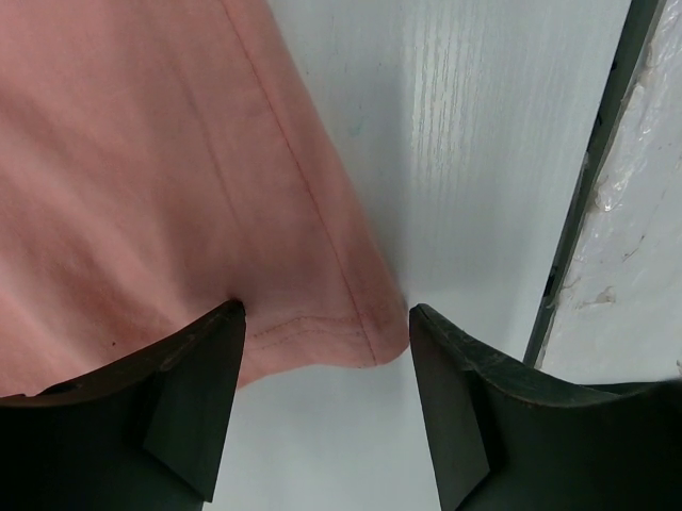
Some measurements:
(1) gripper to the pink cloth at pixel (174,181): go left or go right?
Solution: left
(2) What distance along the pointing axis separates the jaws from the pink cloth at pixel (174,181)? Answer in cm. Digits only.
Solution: 1.5
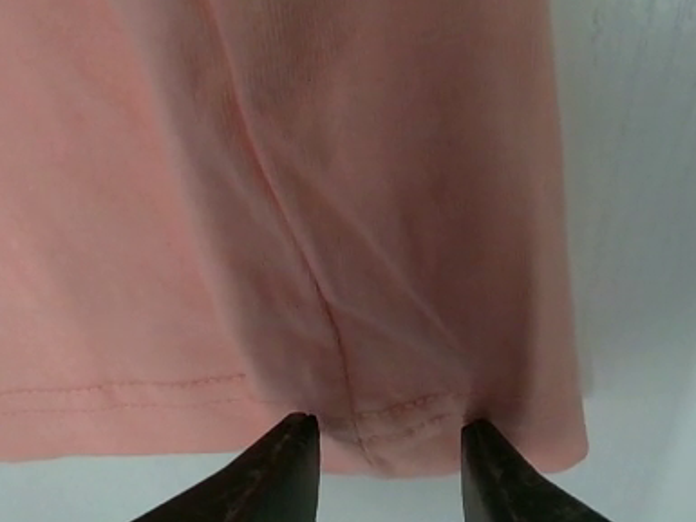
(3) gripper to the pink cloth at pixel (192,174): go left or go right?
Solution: left
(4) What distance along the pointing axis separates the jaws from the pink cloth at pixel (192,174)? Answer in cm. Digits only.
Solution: 1.7
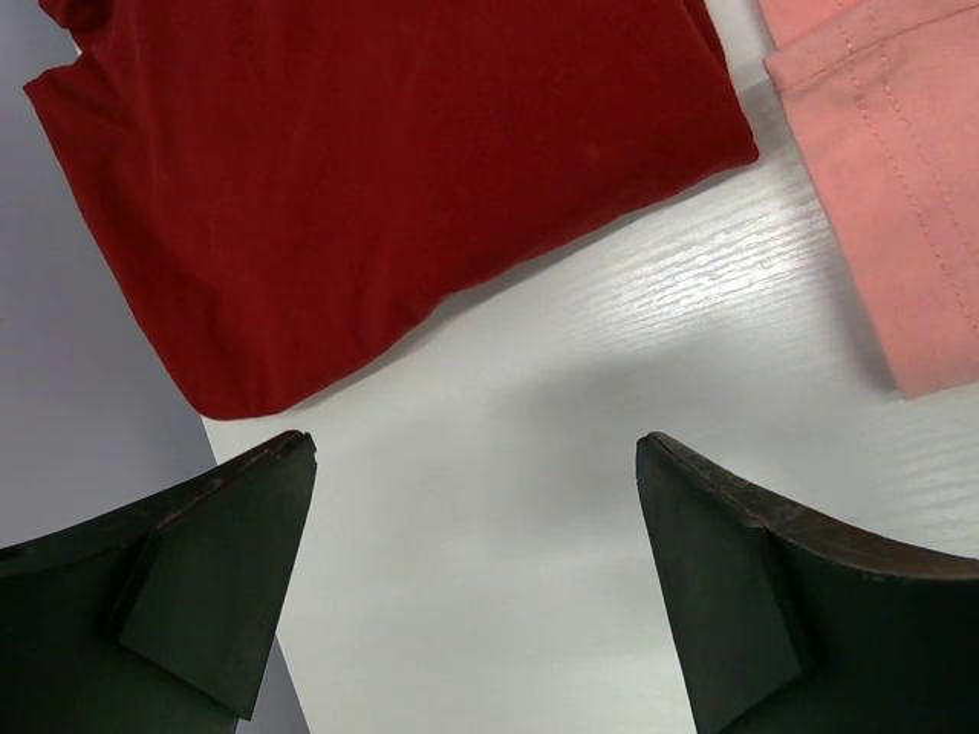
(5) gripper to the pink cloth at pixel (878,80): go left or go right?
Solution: right
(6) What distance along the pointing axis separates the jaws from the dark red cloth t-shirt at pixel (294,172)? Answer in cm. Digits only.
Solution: 12.3
